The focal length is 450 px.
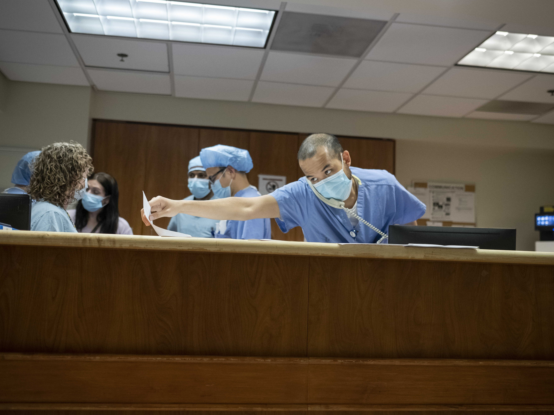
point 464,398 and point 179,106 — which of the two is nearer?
point 464,398

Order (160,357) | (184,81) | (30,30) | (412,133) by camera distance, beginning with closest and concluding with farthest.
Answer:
(160,357) → (30,30) → (184,81) → (412,133)

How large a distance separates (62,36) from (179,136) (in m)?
1.49

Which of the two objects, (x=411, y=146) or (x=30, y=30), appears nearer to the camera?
(x=30, y=30)

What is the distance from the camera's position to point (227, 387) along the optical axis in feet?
4.25

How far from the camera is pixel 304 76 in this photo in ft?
13.1

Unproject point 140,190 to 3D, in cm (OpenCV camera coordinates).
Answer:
(-138, -17, 452)

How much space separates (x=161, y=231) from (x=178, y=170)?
129 inches

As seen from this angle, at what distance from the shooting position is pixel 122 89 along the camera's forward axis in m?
4.43

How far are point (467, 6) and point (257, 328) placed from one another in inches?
102

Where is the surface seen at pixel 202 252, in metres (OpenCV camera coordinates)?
(-0.23, 0.14, 1.37)

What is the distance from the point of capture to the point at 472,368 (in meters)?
1.41

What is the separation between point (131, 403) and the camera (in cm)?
126

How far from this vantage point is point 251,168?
12.7 ft

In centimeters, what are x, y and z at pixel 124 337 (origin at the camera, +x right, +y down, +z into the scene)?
(-45, 38, 132)

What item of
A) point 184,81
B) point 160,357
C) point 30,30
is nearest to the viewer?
point 160,357

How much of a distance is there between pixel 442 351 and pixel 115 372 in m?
1.01

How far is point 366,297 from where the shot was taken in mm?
1429

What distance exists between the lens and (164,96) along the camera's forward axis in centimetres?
458

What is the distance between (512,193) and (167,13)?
4610 millimetres

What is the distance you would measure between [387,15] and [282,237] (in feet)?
8.19

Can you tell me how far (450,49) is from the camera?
3.39 metres

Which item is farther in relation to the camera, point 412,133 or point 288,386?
point 412,133
